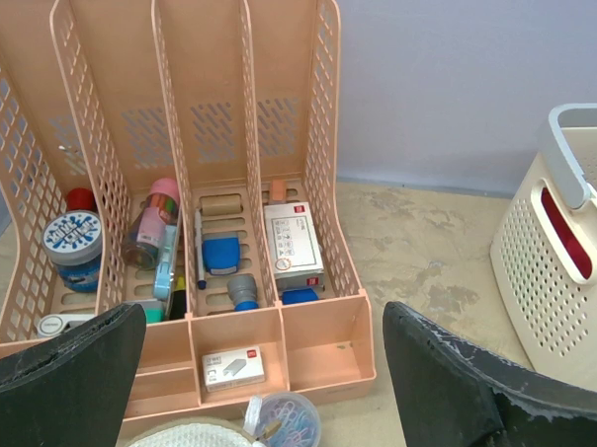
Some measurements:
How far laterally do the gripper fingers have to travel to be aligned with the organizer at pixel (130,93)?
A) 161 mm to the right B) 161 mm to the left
B
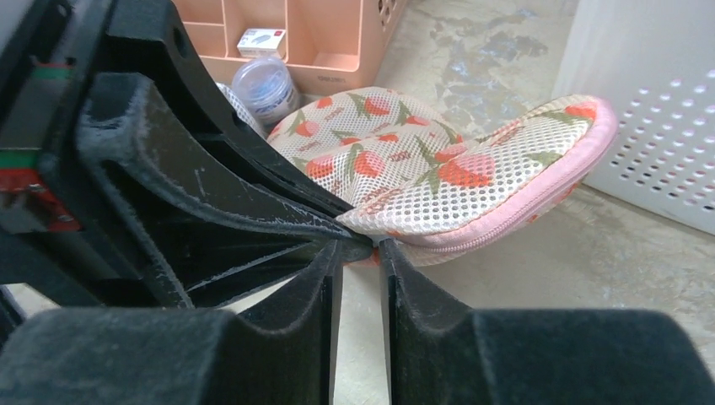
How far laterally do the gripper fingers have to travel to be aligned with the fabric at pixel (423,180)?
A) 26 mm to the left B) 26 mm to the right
B
